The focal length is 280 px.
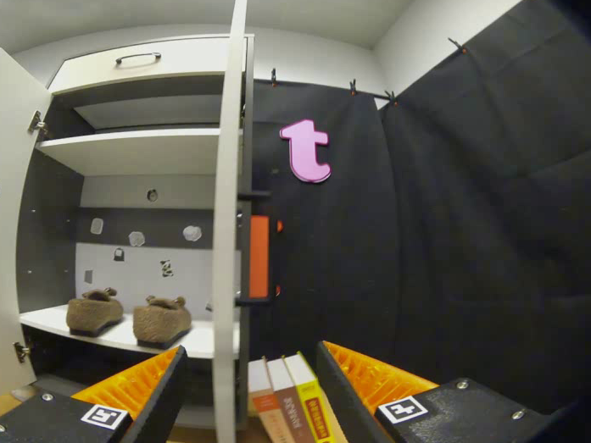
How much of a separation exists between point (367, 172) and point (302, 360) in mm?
722

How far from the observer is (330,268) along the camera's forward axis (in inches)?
33.55

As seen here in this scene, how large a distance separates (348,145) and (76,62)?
0.95m

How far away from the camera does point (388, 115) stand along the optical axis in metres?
1.02

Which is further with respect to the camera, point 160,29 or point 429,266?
point 160,29

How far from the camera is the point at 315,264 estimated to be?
85.0cm

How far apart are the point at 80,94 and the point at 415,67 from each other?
1731 mm

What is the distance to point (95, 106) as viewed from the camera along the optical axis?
19.85 inches

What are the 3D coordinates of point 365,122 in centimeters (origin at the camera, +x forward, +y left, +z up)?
(99.6, -29.7, 44.4)

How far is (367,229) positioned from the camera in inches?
35.16

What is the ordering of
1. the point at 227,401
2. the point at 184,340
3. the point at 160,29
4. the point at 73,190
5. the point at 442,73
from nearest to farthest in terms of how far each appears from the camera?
the point at 227,401 < the point at 184,340 < the point at 73,190 < the point at 442,73 < the point at 160,29

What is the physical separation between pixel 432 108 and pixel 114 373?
4.423ft

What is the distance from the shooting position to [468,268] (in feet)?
2.14

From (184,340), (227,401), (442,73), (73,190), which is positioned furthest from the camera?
(442,73)

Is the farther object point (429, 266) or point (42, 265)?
point (429, 266)

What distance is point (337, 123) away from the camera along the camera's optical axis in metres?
0.99

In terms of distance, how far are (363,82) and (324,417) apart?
194.5cm

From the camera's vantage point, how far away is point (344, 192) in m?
0.92

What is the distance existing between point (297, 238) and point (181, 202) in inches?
14.84

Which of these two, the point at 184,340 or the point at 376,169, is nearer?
the point at 184,340

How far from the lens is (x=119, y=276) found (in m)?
0.62

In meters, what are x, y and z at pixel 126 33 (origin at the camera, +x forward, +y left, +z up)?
(1.242, 1.170, 1.650)

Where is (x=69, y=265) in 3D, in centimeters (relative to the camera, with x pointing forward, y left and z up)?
(55.4, 62.9, -14.8)
